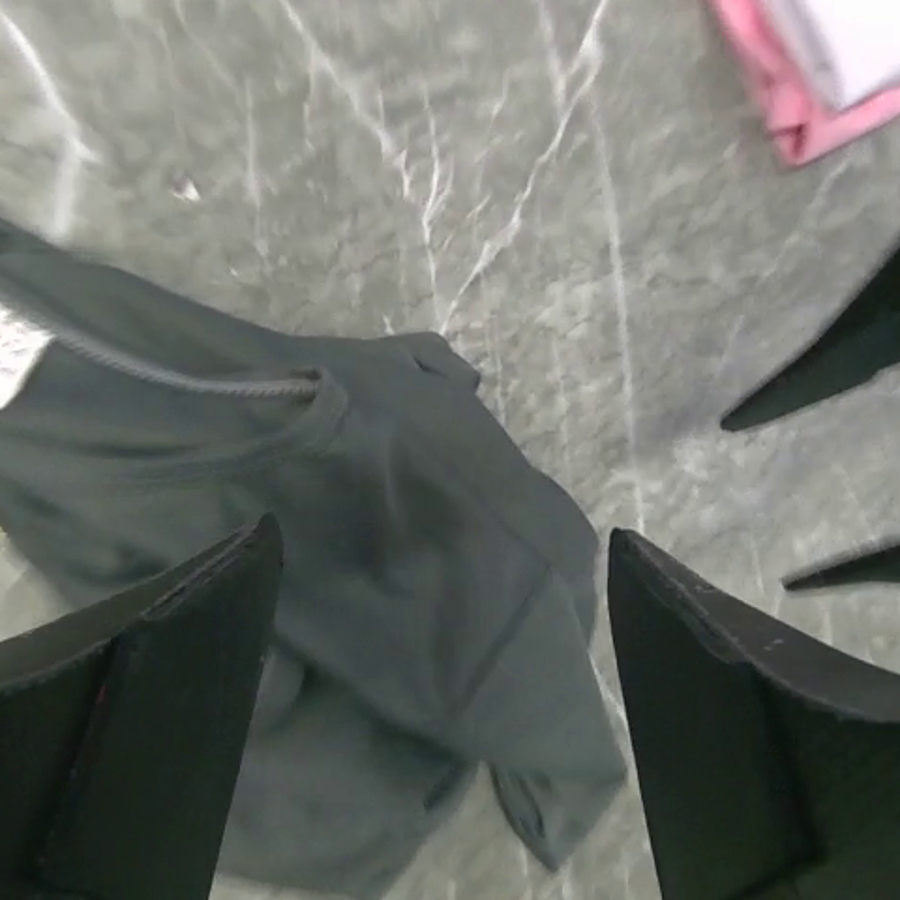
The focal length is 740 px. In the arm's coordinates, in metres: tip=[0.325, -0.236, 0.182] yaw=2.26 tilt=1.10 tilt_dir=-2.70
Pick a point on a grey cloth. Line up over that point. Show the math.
Grey cloth: pixel (171, 420)
Spot straight below the gripper: (317, 553)
Gap right in the picture ≈ -0.047 m
Gap up in the picture ≈ 0.043 m
Picture right, in the arm's axes = (cos(yaw), sin(yaw)) = (cos(2.26), sin(2.26)) = (-0.636, 0.772)
Picture up, in the arm's axes = (-sin(yaw), cos(yaw)) = (-0.772, -0.636)
Move = gap right · picture right + gap up · picture up = -0.047 · (-0.636, 0.772) + 0.043 · (-0.772, -0.636) = (-0.003, -0.064) m
New position = tip + move = (0.325, -0.236) + (-0.003, -0.064) = (0.322, -0.300) m
Distance to move = √((-0.003)² + (-0.064)²) = 0.064 m
Lined up before moving (within 0.02 m)? 0.064 ≥ 0.02, so no
